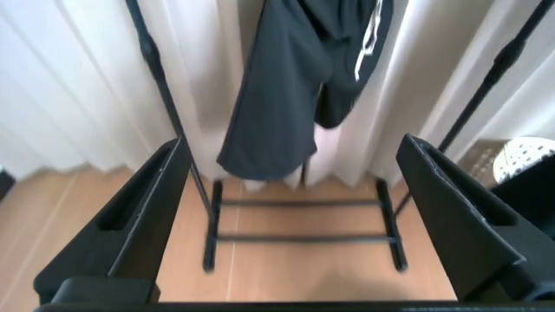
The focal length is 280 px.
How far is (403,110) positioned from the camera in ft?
3.222

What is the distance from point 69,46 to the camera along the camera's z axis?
815mm

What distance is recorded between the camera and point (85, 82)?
932mm

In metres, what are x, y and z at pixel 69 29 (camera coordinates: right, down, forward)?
(-0.561, -0.340, 0.768)

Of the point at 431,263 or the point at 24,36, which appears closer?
the point at 24,36

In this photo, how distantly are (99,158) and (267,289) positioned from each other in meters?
0.941

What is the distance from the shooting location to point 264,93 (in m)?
0.433

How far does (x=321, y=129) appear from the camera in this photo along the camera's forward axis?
100.3cm

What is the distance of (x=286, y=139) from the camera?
20.25 inches

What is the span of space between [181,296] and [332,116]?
2.771 feet

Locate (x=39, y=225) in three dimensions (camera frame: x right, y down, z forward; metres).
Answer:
(-1.018, 0.312, 1.210)

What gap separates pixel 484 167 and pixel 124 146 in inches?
60.81

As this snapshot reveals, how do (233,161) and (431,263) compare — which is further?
(431,263)

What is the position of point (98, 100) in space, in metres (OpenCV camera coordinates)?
(-0.629, -0.189, 1.002)

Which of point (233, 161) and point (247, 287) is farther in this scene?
point (247, 287)

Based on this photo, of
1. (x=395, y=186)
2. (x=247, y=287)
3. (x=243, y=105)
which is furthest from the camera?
(x=395, y=186)

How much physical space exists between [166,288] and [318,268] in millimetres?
574

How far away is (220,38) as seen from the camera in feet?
2.549

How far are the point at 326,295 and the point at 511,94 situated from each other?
892 millimetres

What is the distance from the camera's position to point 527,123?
992mm

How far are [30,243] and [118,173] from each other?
42.5cm

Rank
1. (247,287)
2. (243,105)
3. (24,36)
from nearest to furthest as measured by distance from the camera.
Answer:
(243,105)
(24,36)
(247,287)

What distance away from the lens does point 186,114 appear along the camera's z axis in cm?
100.2
